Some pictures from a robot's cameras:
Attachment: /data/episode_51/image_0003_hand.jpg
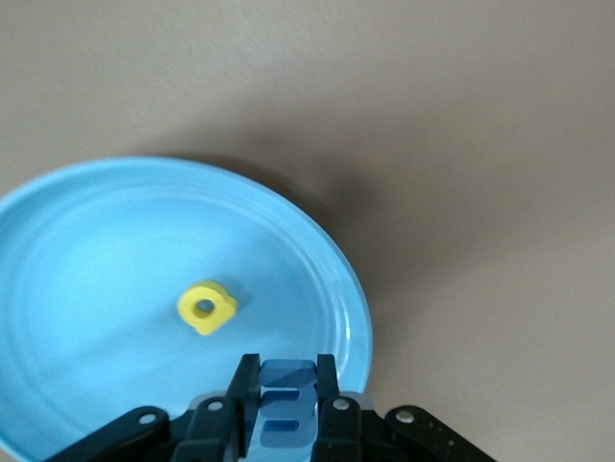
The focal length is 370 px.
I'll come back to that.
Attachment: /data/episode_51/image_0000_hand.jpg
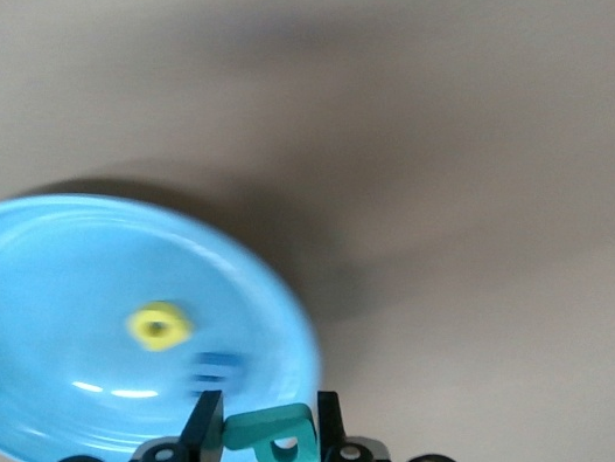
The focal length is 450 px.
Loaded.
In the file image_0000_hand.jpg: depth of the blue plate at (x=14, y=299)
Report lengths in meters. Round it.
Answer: 0.22 m.
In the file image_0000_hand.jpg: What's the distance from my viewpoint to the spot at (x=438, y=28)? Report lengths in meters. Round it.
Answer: 0.17 m.
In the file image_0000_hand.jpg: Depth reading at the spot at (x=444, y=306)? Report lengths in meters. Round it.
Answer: 0.23 m.
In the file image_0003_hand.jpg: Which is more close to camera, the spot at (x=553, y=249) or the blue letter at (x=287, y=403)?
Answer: The blue letter at (x=287, y=403).
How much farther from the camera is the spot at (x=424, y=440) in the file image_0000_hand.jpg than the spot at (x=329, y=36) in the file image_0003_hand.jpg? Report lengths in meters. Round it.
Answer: 0.12 m.
